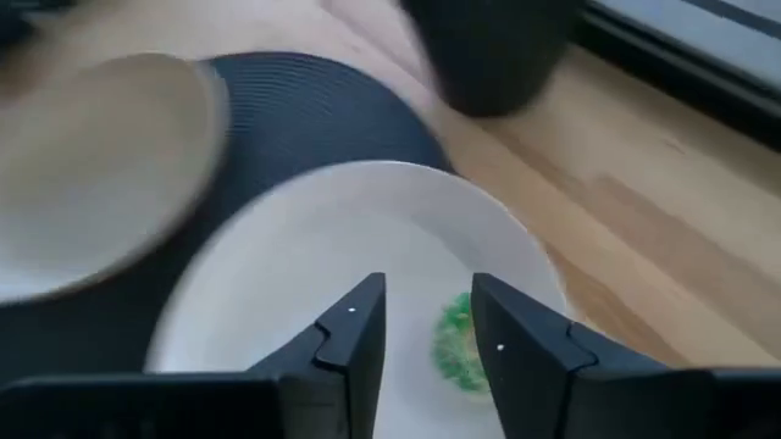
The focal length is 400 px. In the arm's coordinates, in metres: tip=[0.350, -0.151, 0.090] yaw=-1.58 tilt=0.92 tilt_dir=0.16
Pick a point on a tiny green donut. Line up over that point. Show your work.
Tiny green donut: at (458, 342)
Going straight down, the gripper lands at: (459, 352)
Offset right in the picture ≈ 0.000 m
Offset up in the picture ≈ 0.004 m
Picture right, in the arm's axes = (cos(yaw), sin(yaw)) = (cos(-1.58), sin(-1.58)) = (-0.009, -1.000)
Picture up, in the arm's axes = (-sin(yaw), cos(yaw)) = (1.000, -0.009)
Move = offset right × picture right + offset up × picture up = 0.000 × (-0.009, -1.000) + 0.004 × (1.000, -0.009) = (0.004, 0.000) m
Goal = tip + move = (0.350, -0.151) + (0.004, 0.000) = (0.354, -0.151) m
Length of the move = √(0.004² + 0.000²) = 0.004 m
Lined up already (within 0.02 m)? 0.004 < 0.02, so yes
